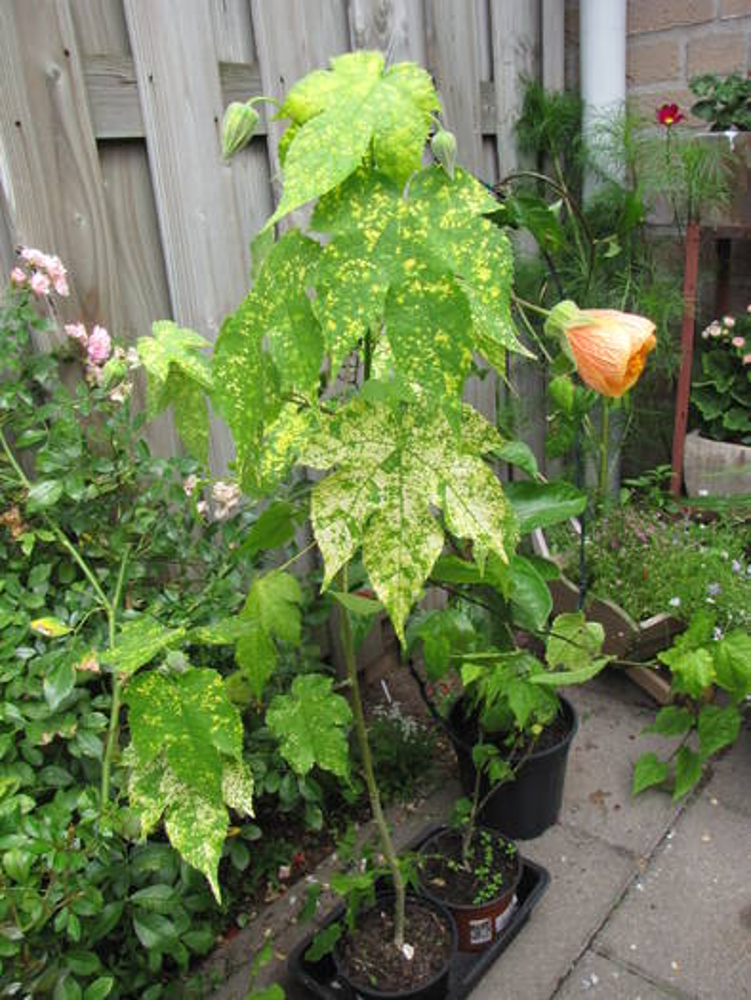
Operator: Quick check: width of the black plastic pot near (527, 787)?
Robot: I'd estimate 0.22 metres.
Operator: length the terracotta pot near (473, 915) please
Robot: close to 0.17 metres
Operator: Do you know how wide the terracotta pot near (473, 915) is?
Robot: Looks like 0.10 metres.
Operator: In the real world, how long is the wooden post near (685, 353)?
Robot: around 0.50 metres
